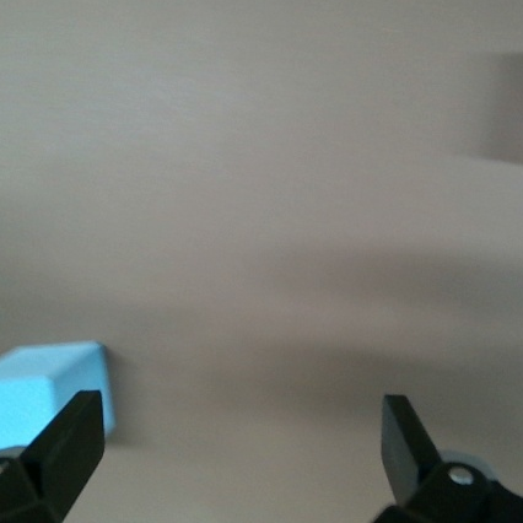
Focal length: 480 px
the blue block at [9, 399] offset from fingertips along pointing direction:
0.106 meters.
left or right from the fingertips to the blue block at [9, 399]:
Left.
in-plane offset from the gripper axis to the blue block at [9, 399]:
0.144 meters to the left, then 0.051 meters down.
